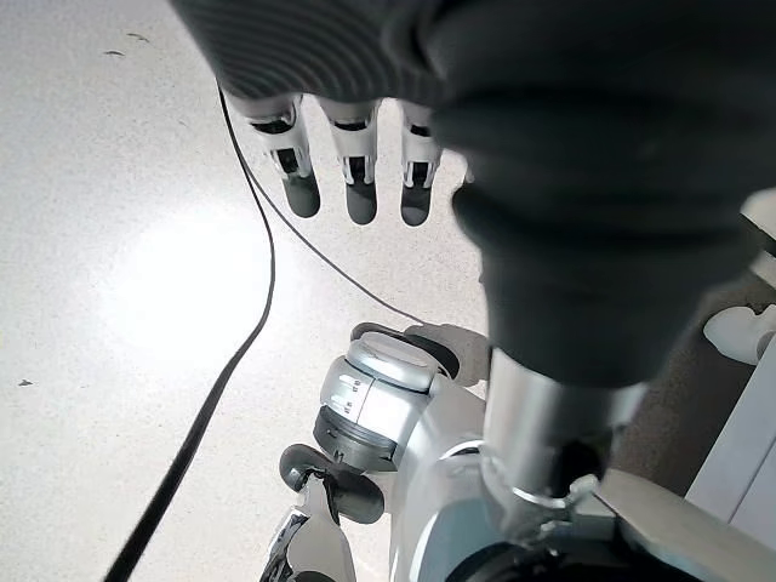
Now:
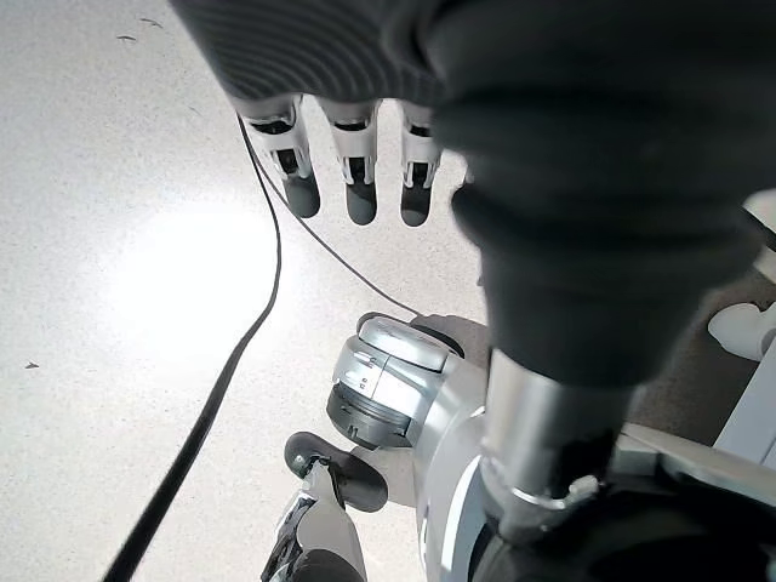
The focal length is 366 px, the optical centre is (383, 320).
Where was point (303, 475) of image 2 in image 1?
[298, 489]
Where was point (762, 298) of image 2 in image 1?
[758, 301]
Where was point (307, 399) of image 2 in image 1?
[302, 411]
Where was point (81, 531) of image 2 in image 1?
[77, 548]
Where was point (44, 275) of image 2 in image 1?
[35, 292]
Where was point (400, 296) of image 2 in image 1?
[395, 305]
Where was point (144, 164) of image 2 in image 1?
[134, 179]
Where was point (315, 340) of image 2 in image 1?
[309, 351]
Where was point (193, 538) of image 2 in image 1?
[189, 553]
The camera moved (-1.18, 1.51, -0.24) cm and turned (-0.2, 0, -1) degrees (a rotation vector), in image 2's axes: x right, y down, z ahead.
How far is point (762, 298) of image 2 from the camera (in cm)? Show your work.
Same point in image 1: (758, 301)
Lens distortion: small
Without the rotation = (758, 301) rotated by (0.2, 0, 1) degrees = (758, 306)
Parallax in y = 306 - 298 = 8 px, too small to triangulate
Depth by eye ≈ 70.2 cm
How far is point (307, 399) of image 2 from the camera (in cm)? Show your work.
Same point in image 1: (302, 411)
Lens distortion: small
Without the rotation = (302, 411) rotated by (0.2, 0, 1) degrees = (301, 408)
Parallax in y = 408 - 399 = 9 px, too small to triangulate
Depth by eye ≈ 63.3 cm
